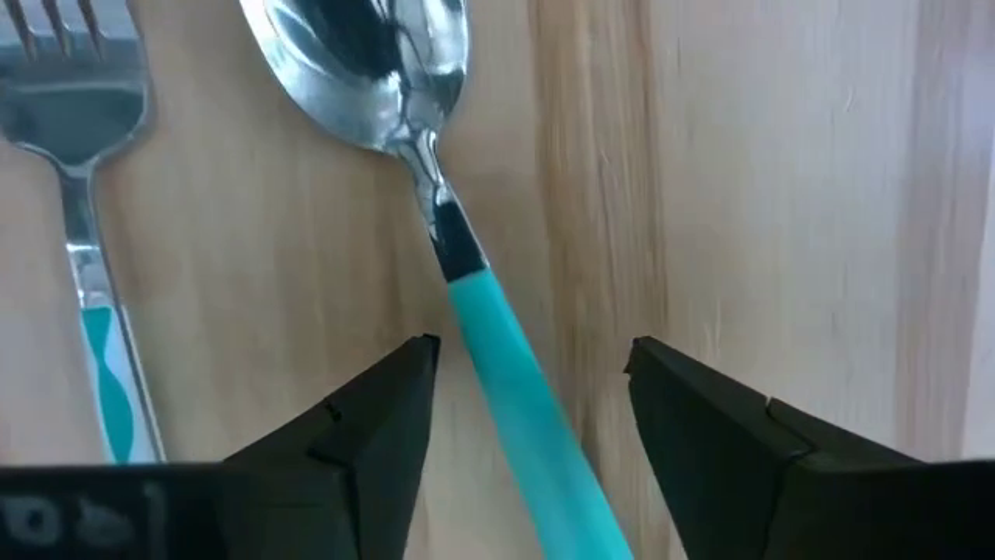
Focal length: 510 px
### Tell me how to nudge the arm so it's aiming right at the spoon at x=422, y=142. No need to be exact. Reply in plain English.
3 centimetres left and 5 centimetres up in the tool frame.

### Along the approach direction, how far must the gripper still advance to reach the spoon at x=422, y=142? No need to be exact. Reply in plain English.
About 1 centimetre.

